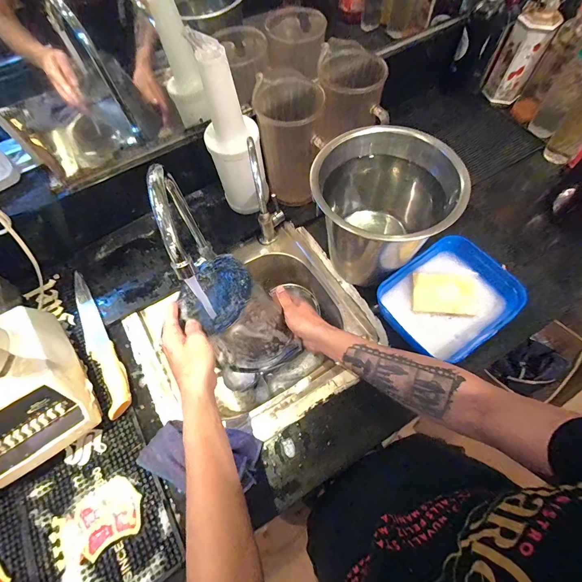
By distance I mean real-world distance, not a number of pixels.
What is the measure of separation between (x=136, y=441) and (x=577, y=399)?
1.463 m

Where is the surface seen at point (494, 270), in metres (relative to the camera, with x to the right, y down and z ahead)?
(0.348, -0.035, 0.549)

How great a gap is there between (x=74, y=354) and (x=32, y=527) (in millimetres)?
248

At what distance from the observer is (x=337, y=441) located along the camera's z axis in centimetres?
50.8

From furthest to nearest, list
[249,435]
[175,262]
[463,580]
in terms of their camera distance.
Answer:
[249,435] → [175,262] → [463,580]

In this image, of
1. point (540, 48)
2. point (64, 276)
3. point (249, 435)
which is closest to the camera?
point (249, 435)

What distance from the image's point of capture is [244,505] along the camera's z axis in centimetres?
35.9

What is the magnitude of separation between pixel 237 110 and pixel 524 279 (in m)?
1.086

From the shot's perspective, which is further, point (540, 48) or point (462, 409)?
point (540, 48)

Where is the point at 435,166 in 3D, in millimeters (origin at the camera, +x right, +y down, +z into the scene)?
(221, -191, 492)

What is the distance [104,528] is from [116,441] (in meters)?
0.114

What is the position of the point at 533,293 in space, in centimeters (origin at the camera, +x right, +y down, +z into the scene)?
(83.6, 0.8, 110.3)

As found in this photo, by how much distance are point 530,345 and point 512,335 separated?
64 mm

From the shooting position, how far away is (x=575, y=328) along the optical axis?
1130mm

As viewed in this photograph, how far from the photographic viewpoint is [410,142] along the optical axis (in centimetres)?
49.2

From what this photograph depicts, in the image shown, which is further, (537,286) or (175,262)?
(537,286)

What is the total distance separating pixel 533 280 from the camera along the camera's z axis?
1.071 m

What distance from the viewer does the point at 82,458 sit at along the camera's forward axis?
1.649 ft

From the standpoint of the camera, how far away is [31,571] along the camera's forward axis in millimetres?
446

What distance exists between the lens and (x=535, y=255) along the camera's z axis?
38.80 inches

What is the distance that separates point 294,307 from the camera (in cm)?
54.3

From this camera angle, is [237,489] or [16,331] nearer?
[237,489]

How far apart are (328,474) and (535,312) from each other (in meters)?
1.070
